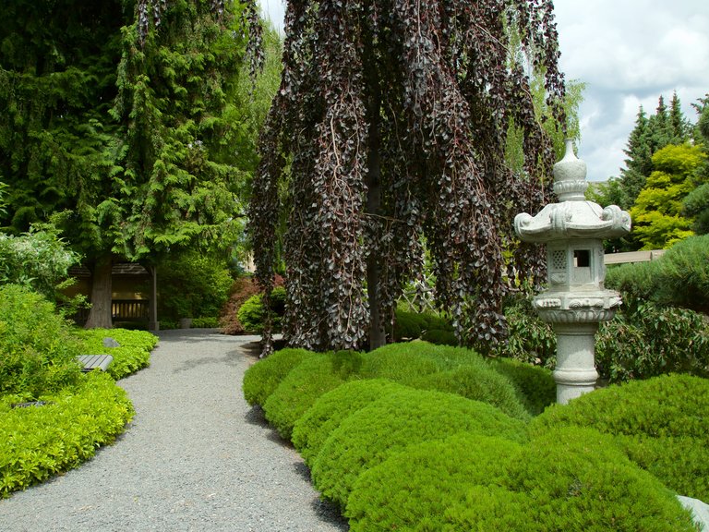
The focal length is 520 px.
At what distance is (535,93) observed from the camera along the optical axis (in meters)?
13.3

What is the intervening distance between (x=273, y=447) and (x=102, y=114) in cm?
895

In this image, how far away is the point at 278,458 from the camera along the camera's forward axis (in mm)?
3711

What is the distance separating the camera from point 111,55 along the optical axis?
10147 millimetres

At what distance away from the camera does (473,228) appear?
4.03 metres

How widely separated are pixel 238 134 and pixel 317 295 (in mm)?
8042

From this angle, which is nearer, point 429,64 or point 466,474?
point 466,474

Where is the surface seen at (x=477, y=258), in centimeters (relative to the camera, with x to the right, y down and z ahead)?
(93, -6, 400)

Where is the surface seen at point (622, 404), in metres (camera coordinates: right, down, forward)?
(1.26, 0.65, 2.53)

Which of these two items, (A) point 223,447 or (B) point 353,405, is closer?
(B) point 353,405

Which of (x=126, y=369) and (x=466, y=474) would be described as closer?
(x=466, y=474)

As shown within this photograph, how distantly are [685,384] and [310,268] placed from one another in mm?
2890

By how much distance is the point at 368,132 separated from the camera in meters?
5.17

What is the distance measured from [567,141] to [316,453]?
2.87 m

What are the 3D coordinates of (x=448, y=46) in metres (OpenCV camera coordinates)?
(0.80, -1.88, 4.53)

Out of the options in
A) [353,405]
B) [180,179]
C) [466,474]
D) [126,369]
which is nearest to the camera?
[466,474]

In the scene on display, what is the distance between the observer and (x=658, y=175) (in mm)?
19533

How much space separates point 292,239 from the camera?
5.05m

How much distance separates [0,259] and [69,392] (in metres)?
2.32

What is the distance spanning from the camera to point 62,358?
456 cm

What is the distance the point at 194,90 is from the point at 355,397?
950 centimetres

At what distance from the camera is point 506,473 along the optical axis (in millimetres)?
2023

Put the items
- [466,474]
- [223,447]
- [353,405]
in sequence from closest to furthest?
1. [466,474]
2. [353,405]
3. [223,447]
